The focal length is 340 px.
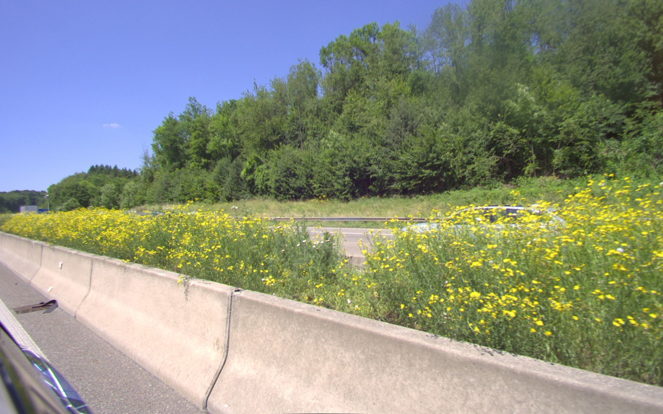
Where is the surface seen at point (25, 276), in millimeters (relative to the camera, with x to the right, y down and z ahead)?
(-6428, 1460, 7355)

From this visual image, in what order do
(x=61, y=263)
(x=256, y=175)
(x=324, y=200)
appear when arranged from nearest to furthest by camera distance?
(x=61, y=263), (x=324, y=200), (x=256, y=175)

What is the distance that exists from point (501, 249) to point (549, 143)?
83.4ft

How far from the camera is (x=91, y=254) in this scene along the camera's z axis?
5238 mm

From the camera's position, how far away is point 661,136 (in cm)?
2398

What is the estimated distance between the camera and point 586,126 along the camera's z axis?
2540 cm

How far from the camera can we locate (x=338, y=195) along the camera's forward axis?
116 feet

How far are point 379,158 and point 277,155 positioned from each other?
15707mm

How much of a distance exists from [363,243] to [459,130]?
20.1 meters

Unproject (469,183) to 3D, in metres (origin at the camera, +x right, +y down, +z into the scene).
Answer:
(12.13, -1.88, 29.20)

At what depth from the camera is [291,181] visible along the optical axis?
40900 millimetres

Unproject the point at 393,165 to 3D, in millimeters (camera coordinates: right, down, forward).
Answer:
(6215, -3643, 31897)

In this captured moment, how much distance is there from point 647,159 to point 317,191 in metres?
26.5

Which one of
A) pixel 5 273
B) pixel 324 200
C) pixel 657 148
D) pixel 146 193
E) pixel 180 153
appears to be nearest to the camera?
pixel 5 273

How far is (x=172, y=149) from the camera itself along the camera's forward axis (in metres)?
69.1

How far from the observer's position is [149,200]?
66802 mm

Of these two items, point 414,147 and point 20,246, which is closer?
point 20,246

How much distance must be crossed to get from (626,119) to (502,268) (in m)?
26.7

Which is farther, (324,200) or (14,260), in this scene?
(324,200)

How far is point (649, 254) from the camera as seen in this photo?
63.9 inches

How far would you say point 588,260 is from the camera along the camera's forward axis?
23.9 feet

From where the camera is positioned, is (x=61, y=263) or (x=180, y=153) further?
(x=180, y=153)

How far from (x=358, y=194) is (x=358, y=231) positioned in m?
12.7
